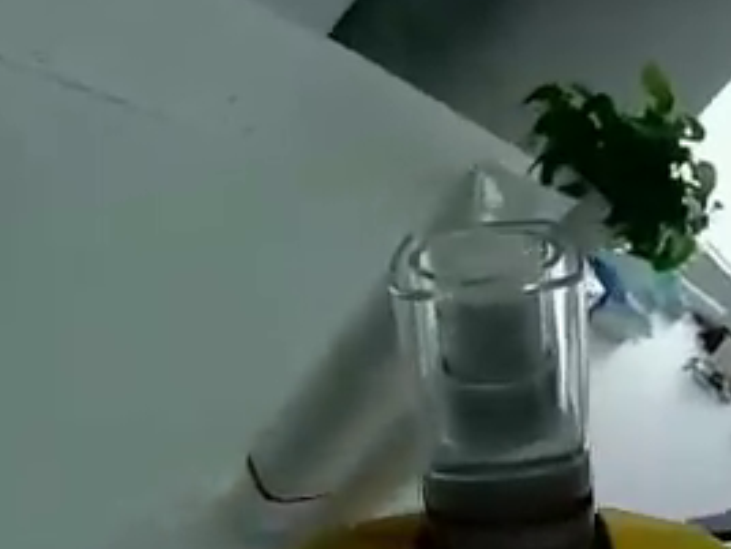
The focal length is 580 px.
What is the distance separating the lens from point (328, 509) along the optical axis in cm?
21.7

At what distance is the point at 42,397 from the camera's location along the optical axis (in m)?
0.22

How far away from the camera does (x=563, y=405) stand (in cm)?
7.8

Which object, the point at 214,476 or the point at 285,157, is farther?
the point at 285,157

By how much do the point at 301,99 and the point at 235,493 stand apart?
0.59 meters

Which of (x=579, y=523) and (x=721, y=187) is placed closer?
(x=579, y=523)

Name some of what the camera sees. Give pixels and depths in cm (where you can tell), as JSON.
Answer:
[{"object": "bottle", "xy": [503, 443], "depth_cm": 8.2}, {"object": "clear cap", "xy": [492, 312]}]

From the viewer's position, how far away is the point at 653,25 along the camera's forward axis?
2.35 metres

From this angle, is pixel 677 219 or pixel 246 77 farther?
pixel 677 219

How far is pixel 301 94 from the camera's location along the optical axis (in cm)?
74.2

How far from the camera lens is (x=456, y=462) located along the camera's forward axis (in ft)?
0.28

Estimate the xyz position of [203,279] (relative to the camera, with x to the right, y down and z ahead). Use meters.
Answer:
(-0.103, 0.004, 0.355)

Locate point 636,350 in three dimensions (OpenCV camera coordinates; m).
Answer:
(0.407, 0.121, 0.805)

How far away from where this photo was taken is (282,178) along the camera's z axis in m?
0.53

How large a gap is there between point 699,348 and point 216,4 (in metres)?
1.18

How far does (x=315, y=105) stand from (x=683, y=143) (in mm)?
630

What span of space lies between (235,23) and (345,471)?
0.77 meters

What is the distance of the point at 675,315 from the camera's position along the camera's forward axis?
1.20m
